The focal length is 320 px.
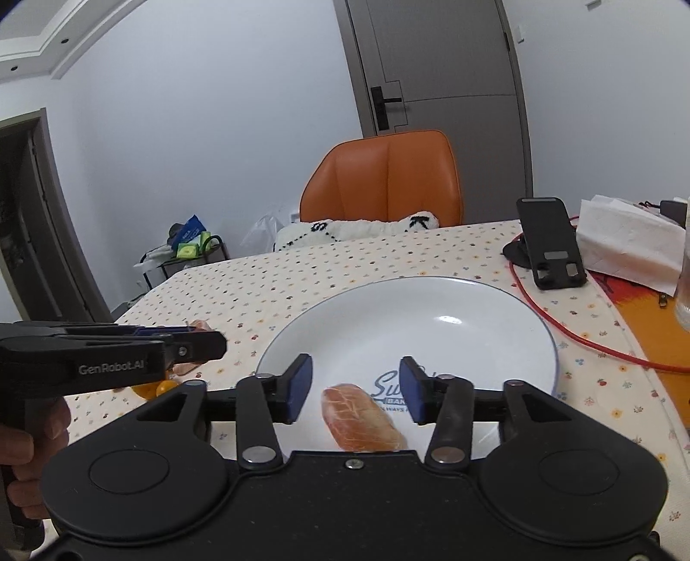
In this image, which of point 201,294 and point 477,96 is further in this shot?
point 477,96

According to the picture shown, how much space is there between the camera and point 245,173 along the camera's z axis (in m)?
1.729

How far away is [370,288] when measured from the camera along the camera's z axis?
297mm

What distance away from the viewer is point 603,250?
0.273m

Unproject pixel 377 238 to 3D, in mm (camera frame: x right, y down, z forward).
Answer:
(36, -78, 529)

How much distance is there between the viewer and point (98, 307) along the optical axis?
2.134 meters

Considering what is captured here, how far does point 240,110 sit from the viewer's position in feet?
5.087

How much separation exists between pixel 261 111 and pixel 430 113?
0.912 metres

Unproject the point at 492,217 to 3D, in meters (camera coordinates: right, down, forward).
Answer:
(0.771, -0.381, 1.665)

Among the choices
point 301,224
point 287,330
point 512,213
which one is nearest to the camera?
point 287,330

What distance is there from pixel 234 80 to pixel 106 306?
213.1cm

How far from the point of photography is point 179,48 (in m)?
1.360

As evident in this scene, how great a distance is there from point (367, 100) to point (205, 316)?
1.472 m

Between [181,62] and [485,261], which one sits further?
[181,62]

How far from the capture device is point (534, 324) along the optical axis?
0.662 feet

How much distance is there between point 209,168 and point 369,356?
1891 millimetres

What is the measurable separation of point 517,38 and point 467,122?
0.573 metres

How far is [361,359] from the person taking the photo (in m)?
0.261

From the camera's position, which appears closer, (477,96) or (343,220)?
(343,220)

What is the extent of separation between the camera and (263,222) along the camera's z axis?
1.626 m

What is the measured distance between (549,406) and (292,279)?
0.406m

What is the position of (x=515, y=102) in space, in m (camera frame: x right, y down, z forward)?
(0.838, -0.961, 1.335)

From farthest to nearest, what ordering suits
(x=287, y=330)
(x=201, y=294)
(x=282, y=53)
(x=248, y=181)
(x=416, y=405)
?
(x=248, y=181) > (x=282, y=53) > (x=201, y=294) > (x=287, y=330) > (x=416, y=405)
